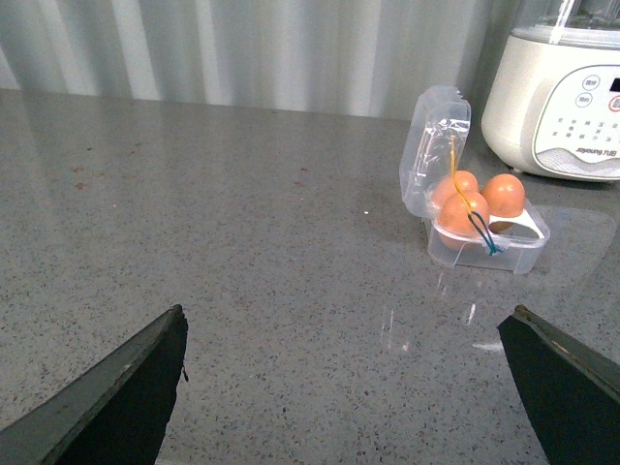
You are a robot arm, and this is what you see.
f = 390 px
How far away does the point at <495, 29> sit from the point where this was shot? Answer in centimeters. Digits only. 65.9
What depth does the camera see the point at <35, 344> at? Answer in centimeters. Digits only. 25.1
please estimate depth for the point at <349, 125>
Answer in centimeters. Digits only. 70.4
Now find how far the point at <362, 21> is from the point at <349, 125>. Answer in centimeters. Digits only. 17.8
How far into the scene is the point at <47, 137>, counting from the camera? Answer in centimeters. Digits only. 57.6
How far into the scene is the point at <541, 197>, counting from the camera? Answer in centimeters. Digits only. 47.8
